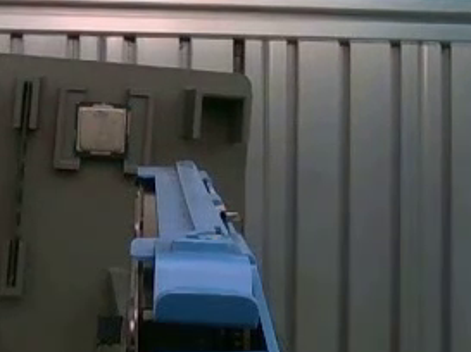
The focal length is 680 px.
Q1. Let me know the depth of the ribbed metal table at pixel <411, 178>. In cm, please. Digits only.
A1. 51.0

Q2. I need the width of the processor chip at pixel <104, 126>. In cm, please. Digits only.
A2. 3.5

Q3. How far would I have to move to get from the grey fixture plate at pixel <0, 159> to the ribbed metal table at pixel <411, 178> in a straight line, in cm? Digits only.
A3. 30.2

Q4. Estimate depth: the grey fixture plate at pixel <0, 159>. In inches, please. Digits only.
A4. 18.4

